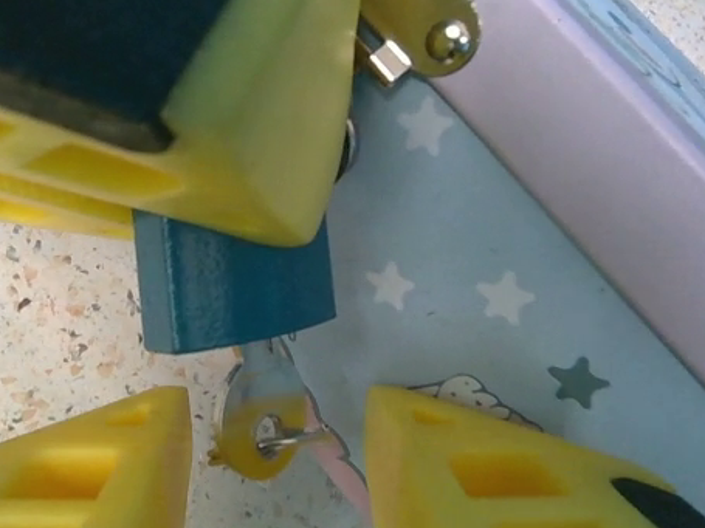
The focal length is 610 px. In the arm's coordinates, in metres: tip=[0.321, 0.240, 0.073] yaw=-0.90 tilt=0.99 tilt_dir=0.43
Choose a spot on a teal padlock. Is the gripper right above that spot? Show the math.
Teal padlock: pixel (228, 287)
Spot straight below the gripper: (277, 417)
Error right in the image ≈ -0.017 m
Error up in the image ≈ 0.007 m
Image right, in the arm's axes = (cos(yaw), sin(yaw)) = (cos(-0.90), sin(-0.90)) = (0.622, -0.783)
Image up, in the arm's axes = (-sin(yaw), cos(yaw)) = (0.783, 0.622)
Move = error right × image right + error up × image up = -0.017 × (0.622, -0.783) + 0.007 × (0.783, 0.622) = (-0.005, 0.018) m
Goal = tip + move = (0.321, 0.240) + (-0.005, 0.018) = (0.316, 0.258) m
Length of the move = √((-0.005)² + 0.018²) = 0.019 m
Lined up (within 0.02 m)? 0.019 < 0.02, so yes
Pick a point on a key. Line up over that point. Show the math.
Key: pixel (264, 415)
Spot straight below the gripper: (277, 417)
Error right in the image ≈ -0.006 m
Error up in the image ≈ -0.001 m
Image right, in the arm's axes = (cos(yaw), sin(yaw)) = (cos(-0.90), sin(-0.90)) = (0.622, -0.783)
Image up, in the arm's axes = (-sin(yaw), cos(yaw)) = (0.783, 0.622)
Move = error right × image right + error up × image up = -0.006 × (0.622, -0.783) + (-0.001) × (0.783, 0.622) = (-0.005, 0.004) m
Goal = tip + move = (0.321, 0.240) + (-0.005, 0.004) = (0.316, 0.244) m
Length of the move = √((-0.005)² + 0.004²) = 0.006 m
Lined up before the move (within 0.02 m)? 0.006 < 0.02, so yes
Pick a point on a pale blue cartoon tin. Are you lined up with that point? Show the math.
Pale blue cartoon tin: pixel (468, 233)
Spot straight below the gripper: (277, 417)
Error right in the image ≈ 0.018 m
Error up in the image ≈ 0.021 m
Image right, in the arm's axes = (cos(yaw), sin(yaw)) = (cos(-0.90), sin(-0.90)) = (0.622, -0.783)
Image up, in the arm's axes = (-sin(yaw), cos(yaw)) = (0.783, 0.622)
Move = error right × image right + error up × image up = 0.018 × (0.622, -0.783) + 0.021 × (0.783, 0.622) = (0.028, -0.001) m
Goal = tip + move = (0.321, 0.240) + (0.028, -0.001) = (0.349, 0.239) m
Length of the move = √(0.028² + (-0.001)²) = 0.028 m
Lined up (within 0.02 m)? 0.028 ≥ 0.02, so no
